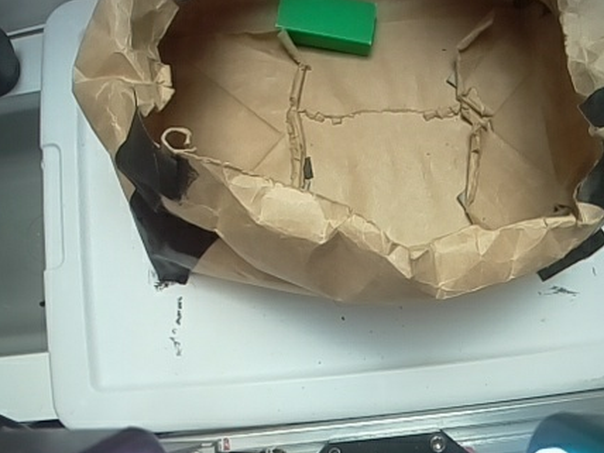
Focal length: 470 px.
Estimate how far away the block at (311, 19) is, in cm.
29.4
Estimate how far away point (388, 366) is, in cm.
28.3
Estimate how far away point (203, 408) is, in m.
0.28
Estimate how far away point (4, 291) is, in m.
0.29
